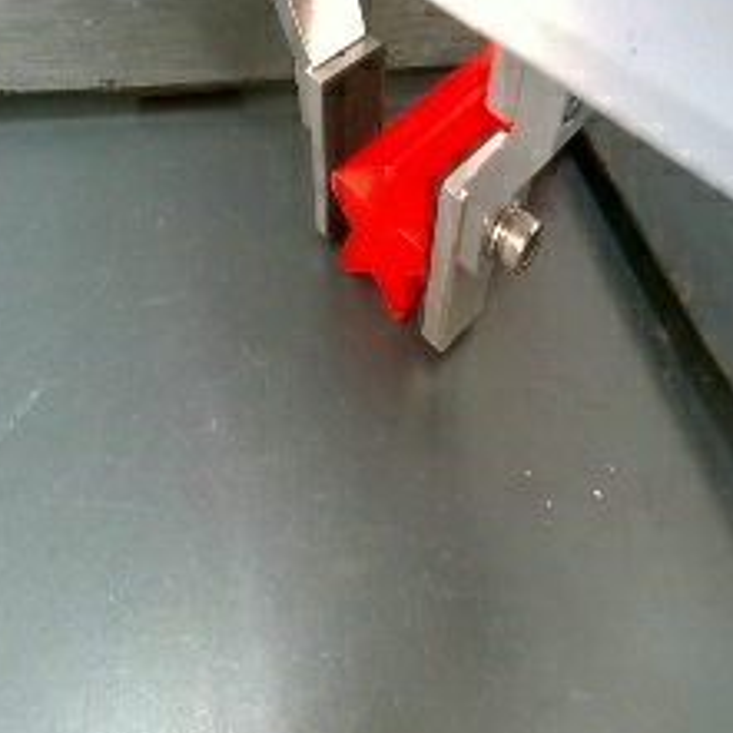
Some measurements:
Q: Need depth of the spot at 409,160 from the camera. Measure in mm. Roughly is fine.
A: 133 millimetres or so.
Q: Need depth of the spot at 684,250 from the camera. Measure in mm. Roughly is fine.
A: 149 millimetres or so.
Q: Need depth of the spot at 552,671 from the camera. Measure in mm. Roughly is fine.
A: 107 millimetres or so.
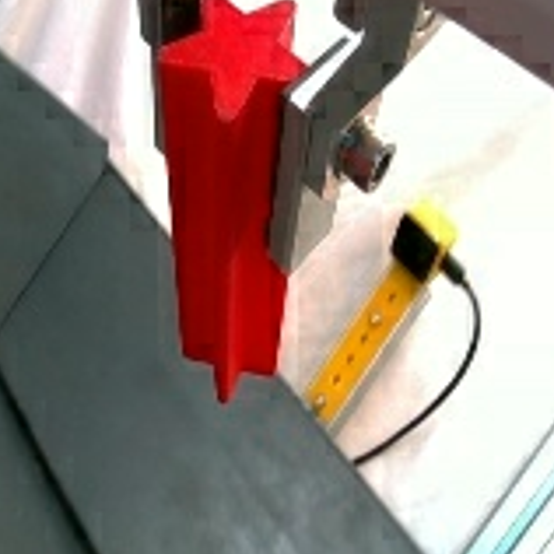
Q: Need depth of the spot at 538,187 from the camera. Measure in mm. Roughly is fine.
A: 564 millimetres or so.
Q: Need depth of the spot at 268,173 from the camera. Measure in mm. Roughly is fine.
A: 129 millimetres or so.
Q: Need depth of the spot at 492,422 from the camera. Measure in mm. Roughly is fine.
A: 532 millimetres or so.
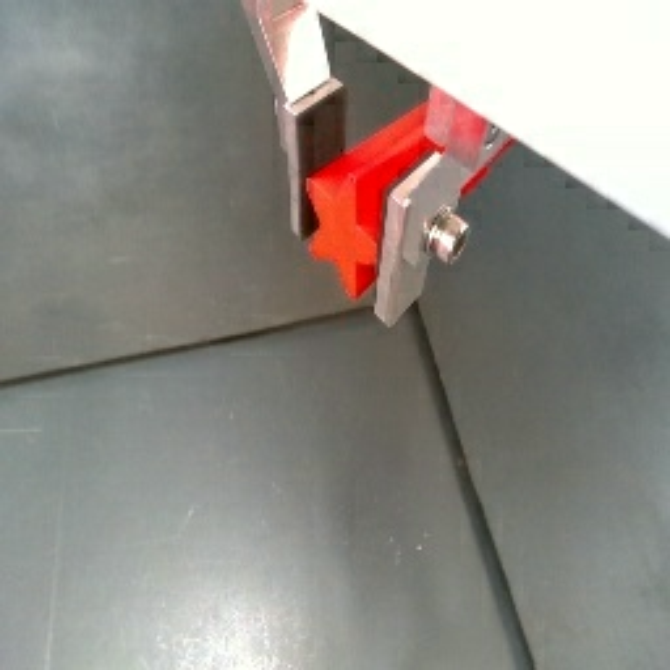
Q: Need depth of the spot at 19,461 from the camera. Measure in mm. Roughly is fine.
A: 257 millimetres or so.
Q: Need depth of the spot at 239,90 from the camera. Measure in mm. Roughly is fine.
A: 262 millimetres or so.
Q: Need depth of the spot at 192,509 from the camera. Measure in mm. Roughly is fine.
A: 249 millimetres or so.
